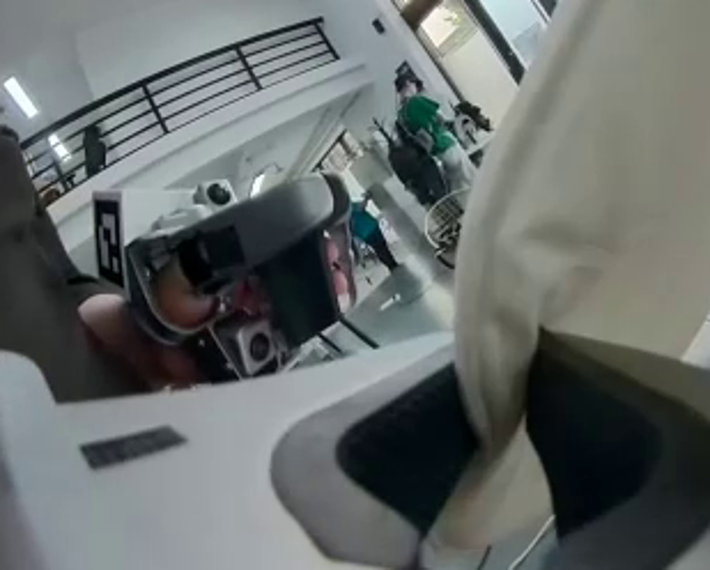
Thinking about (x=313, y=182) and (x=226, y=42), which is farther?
(x=226, y=42)

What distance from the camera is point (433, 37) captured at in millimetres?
3436

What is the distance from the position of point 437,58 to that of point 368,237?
2483 mm

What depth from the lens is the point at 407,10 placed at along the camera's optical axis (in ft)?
11.003

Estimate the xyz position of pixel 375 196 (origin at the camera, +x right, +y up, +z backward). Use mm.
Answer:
(250, 1207, -4876)

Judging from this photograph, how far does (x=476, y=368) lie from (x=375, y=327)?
3.477m

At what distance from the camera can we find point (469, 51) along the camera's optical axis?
322.2cm

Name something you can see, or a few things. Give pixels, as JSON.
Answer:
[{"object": "cushion", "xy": [642, 132]}]

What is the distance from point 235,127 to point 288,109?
0.660 metres

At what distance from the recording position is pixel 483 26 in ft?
9.281

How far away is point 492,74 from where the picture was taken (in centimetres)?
321.7

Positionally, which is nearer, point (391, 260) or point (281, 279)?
point (281, 279)

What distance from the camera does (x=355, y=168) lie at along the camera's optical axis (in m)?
5.122

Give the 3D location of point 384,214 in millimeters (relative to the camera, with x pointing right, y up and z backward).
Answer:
(376, 927, -4758)

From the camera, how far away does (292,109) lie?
4.053 m

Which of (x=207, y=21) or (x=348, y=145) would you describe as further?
(x=348, y=145)

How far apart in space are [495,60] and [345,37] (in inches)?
85.57

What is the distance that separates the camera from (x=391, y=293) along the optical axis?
13.342 feet
